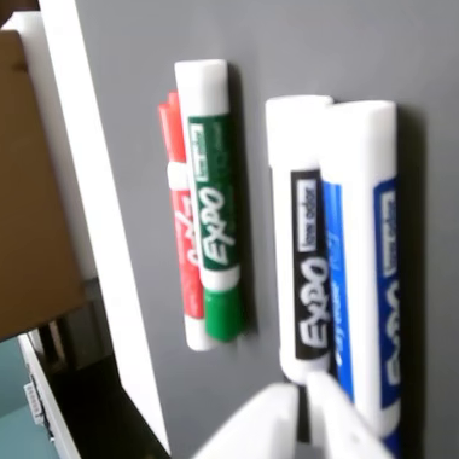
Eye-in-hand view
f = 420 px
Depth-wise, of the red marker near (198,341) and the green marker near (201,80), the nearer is the green marker.
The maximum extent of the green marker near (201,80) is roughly 0.12 m.
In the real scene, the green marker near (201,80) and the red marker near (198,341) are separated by 0.13 m, point to point.
